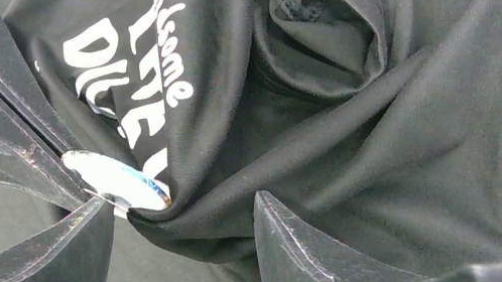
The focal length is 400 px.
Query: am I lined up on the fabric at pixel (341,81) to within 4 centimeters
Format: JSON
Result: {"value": false}
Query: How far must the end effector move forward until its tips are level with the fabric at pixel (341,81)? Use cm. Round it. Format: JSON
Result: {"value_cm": 5}
